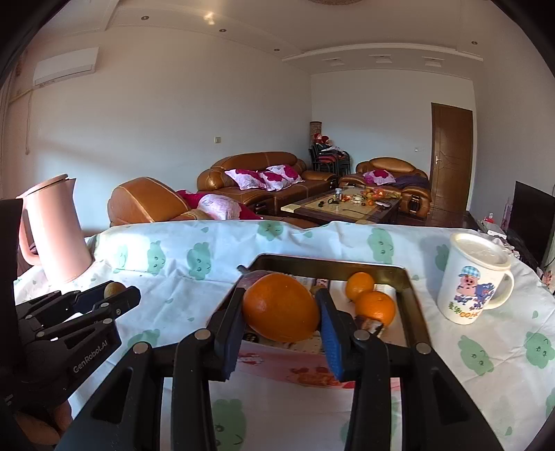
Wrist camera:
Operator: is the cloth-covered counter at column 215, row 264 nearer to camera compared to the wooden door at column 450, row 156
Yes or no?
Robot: yes
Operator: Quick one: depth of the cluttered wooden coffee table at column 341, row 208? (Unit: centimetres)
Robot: ~171 cm
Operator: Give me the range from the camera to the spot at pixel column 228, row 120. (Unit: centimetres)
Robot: ~267 cm
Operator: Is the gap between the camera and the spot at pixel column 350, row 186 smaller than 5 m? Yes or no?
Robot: yes
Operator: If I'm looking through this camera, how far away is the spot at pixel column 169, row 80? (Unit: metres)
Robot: ~1.79 m
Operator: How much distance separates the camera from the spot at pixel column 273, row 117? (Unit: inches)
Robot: ~131 in
